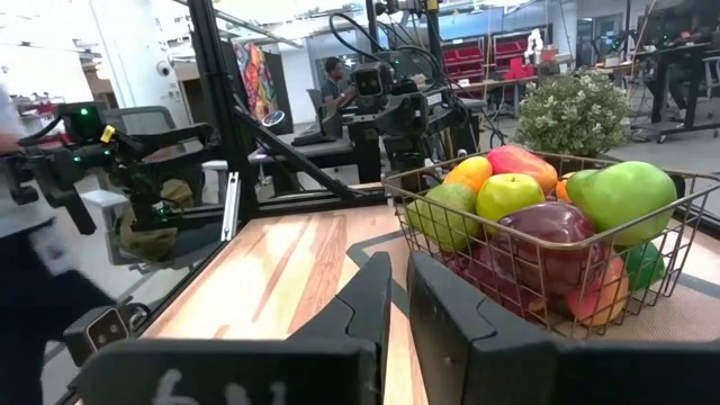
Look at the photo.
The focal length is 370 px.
Q: Say the depth of the spot at (315,23). Answer in mm.
A: 3784
Q: Report the depth difference of the spot at (486,66) with respect to the spot at (248,218). Answer in mm.
A: 2909
Q: Estimate how far the spot at (248,218) lies from the spot at (486,66) in the physical scene. Answer in mm.
A: 3547
Q: How far off is the spot at (189,361) from whoever took this picture (mm)?
A: 35
Q: Relative to the spot at (327,293), how far back does the spot at (150,26) sit (mm)?
A: 2628
Q: Depth to the spot at (586,289), please. Answer in mm.
A: 293
